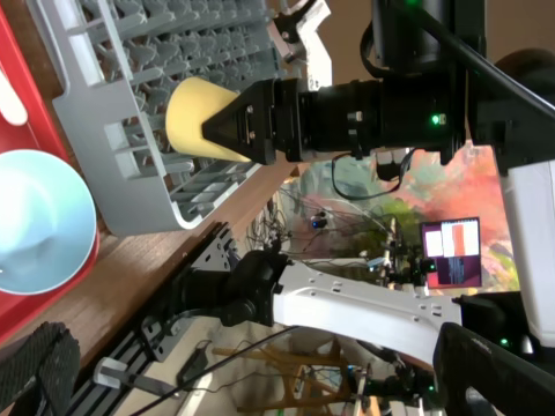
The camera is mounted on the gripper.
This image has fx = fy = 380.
- How far off is the point at (2, 76) from the point at (249, 166)? (Unit: inches) Digits only.
= 12.2
- How far off is the point at (430, 322) from the point at (387, 67)? (Unit: inches) Digits only.
= 10.0
- How far off is the point at (549, 362) from the point at (481, 279)? (Unit: inches) Digits only.
= 93.5
- Could you estimate how far the point at (481, 279) is from the camera? (Unit: inches) Digits only.
= 95.8
